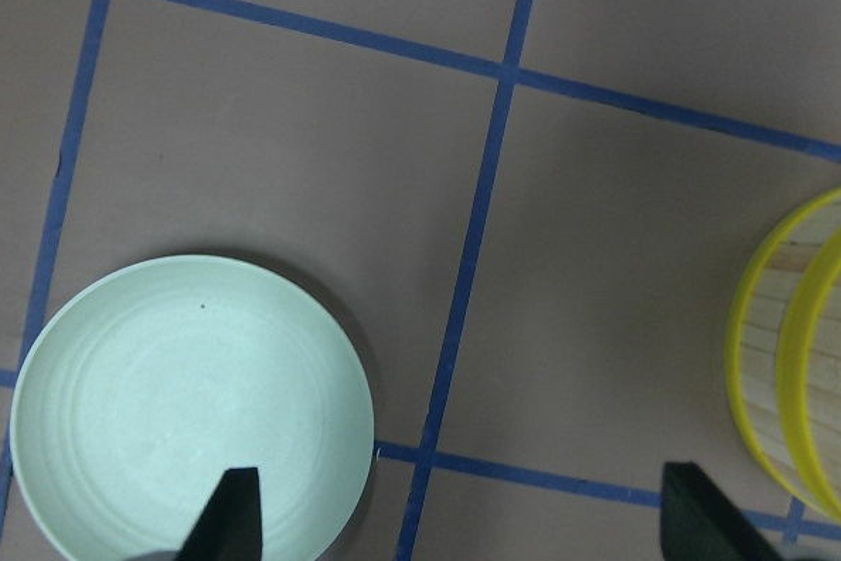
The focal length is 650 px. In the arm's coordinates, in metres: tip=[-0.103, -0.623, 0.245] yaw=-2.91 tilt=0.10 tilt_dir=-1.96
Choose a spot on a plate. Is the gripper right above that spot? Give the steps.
Plate: pixel (190, 367)
Going straight down, the gripper lands at: (404, 329)
Error right in the image ≈ -0.128 m
Error up in the image ≈ -0.020 m
Image right, in the arm's axes = (cos(yaw), sin(yaw)) = (cos(-2.91), sin(-2.91)) = (-0.973, -0.230)
Image up, in the arm's axes = (-sin(yaw), cos(yaw)) = (0.230, -0.973)
Move = error right × image right + error up × image up = -0.128 × (-0.973, -0.230) + (-0.020) × (0.230, -0.973) = (0.120, 0.049) m
New position = tip + move = (-0.103, -0.623) + (0.120, 0.049) = (0.017, -0.574) m
Distance to move = √(0.120² + 0.049²) = 0.130 m
Lined up (within 0.02 m)? 0.130 ≥ 0.02, so no
